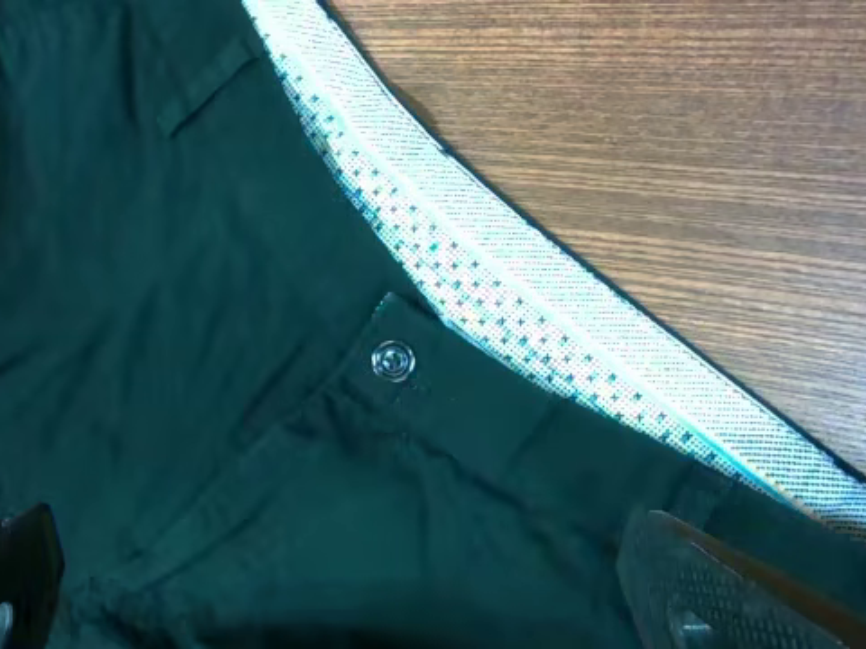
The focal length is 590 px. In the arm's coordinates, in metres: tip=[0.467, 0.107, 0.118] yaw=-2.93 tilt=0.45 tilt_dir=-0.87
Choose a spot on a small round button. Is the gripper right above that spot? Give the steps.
Small round button: pixel (392, 357)
Where the gripper would land: (430, 405)
Offset right in the picture ≈ -0.015 m
Offset up in the picture ≈ 0.017 m
Picture right, in the arm's axes = (cos(yaw), sin(yaw)) = (cos(-2.93), sin(-2.93)) = (-0.978, -0.210)
Picture up, in the arm's axes = (-sin(yaw), cos(yaw)) = (0.210, -0.978)
Move = offset right · picture right + offset up · picture up = -0.015 · (-0.978, -0.210) + 0.017 · (0.210, -0.978) = (0.018, -0.013) m
Goal = tip + move = (0.467, 0.107) + (0.018, -0.013) = (0.485, 0.094) m
Length of the move = √(0.018² + (-0.013)²) = 0.022 m
Lined up (within 0.02 m)? 0.022 ≥ 0.02, so no
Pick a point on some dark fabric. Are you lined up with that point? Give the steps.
Dark fabric: pixel (100, 291)
Where the gripper would land: (430, 405)
Offset right in the picture ≈ -0.142 m
Offset up in the picture ≈ 0.043 m
Picture right, in the arm's axes = (cos(yaw), sin(yaw)) = (cos(-2.93), sin(-2.93)) = (-0.978, -0.210)
Picture up, in the arm's axes = (-sin(yaw), cos(yaw)) = (0.210, -0.978)
Move = offset right · picture right + offset up · picture up = -0.142 · (-0.978, -0.210) + 0.043 · (0.210, -0.978) = (0.148, -0.012) m
Goal = tip + move = (0.467, 0.107) + (0.148, -0.012) = (0.615, 0.095) m
Length of the move = √(0.148² + (-0.012)²) = 0.148 m
Lined up (within 0.02 m)? 0.148 ≥ 0.02, so no
